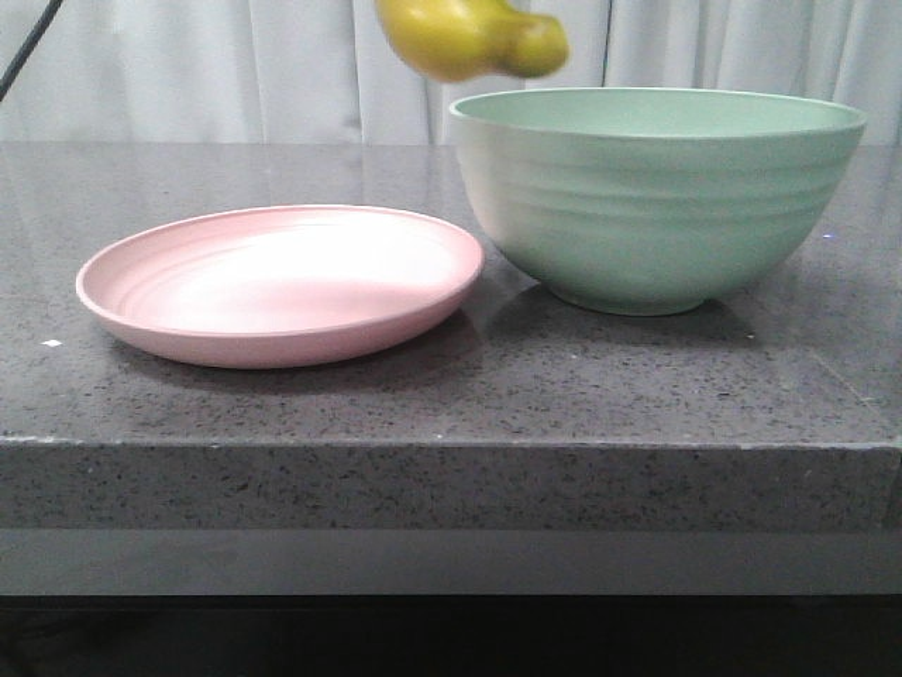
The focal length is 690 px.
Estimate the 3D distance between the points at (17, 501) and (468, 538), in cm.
17.5
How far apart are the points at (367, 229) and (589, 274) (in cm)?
17.7
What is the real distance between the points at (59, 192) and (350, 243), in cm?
60.5
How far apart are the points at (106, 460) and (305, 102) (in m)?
0.651
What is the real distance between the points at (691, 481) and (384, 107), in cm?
66.8
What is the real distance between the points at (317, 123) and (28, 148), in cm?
35.8
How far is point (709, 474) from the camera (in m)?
0.254
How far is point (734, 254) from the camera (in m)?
0.296
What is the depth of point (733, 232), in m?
0.287
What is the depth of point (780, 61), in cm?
79.9
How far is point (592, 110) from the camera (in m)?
0.444
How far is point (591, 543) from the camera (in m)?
0.292
